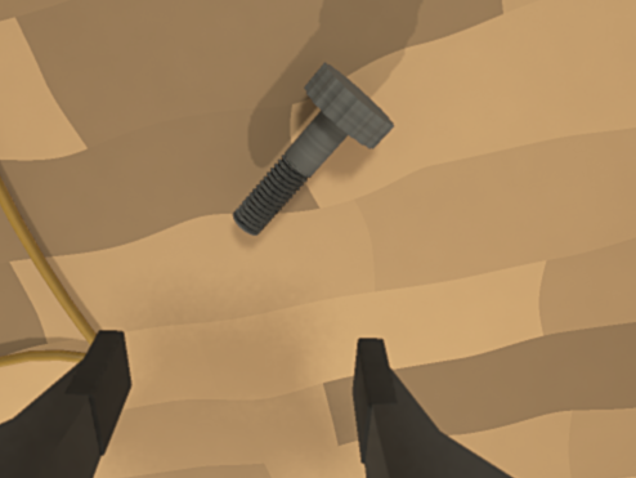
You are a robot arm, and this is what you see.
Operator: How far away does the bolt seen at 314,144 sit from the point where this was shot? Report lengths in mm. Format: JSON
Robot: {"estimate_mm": 155}
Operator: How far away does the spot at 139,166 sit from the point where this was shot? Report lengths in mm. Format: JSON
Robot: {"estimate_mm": 177}
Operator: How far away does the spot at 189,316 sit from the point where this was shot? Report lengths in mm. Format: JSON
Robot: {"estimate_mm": 208}
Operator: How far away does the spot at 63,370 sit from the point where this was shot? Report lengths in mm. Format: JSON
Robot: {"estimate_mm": 221}
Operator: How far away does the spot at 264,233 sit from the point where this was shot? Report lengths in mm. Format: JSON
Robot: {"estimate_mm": 191}
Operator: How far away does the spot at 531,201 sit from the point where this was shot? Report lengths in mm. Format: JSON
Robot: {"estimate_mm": 187}
